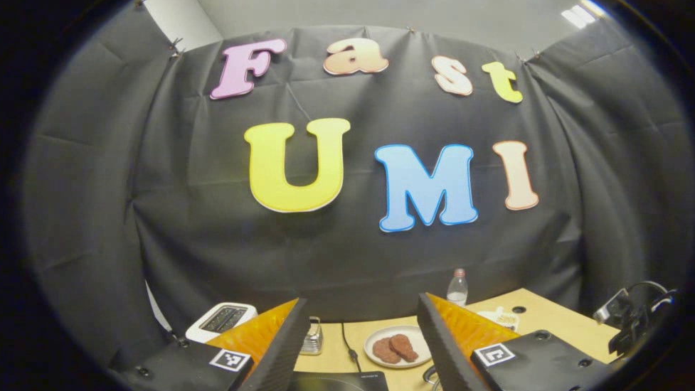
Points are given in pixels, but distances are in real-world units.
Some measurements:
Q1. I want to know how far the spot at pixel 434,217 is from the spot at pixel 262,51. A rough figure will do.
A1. 117 cm

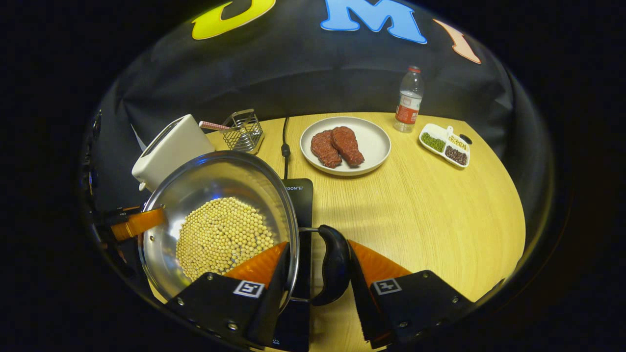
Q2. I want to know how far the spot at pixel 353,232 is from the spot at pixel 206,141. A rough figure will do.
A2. 45 cm

